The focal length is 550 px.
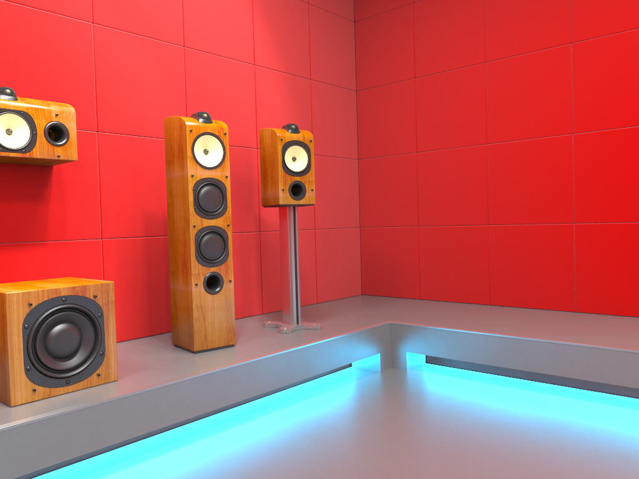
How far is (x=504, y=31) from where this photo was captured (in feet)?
10.9

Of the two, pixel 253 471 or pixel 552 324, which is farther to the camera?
pixel 552 324

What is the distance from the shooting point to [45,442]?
163 centimetres

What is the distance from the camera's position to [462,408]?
2.33 meters

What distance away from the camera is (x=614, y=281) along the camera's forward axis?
9.76 ft

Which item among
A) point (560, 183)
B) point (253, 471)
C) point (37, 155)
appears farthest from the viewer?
point (560, 183)

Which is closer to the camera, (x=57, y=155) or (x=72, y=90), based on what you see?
(x=57, y=155)

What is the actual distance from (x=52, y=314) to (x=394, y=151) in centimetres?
262

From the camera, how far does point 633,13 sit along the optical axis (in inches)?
113

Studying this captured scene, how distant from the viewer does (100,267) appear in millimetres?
2587

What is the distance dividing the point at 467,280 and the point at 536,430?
5.09 feet

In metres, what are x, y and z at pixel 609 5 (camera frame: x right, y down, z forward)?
(1.54, -1.24, 2.94)

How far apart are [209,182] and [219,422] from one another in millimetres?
1005

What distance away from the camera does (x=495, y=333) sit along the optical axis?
2.61m

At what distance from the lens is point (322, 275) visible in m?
3.77

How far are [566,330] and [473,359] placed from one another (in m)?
0.46

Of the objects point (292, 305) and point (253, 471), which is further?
point (292, 305)

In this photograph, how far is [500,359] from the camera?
2.58 m

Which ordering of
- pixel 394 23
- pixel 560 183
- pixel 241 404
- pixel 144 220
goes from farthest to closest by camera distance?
pixel 394 23
pixel 560 183
pixel 144 220
pixel 241 404

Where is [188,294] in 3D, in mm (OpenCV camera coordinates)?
(-568, 239, 2395)

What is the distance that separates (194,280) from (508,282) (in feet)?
6.42

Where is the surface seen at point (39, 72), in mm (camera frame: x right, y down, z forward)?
(-1206, -718, 2379)

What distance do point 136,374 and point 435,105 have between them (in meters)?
2.54
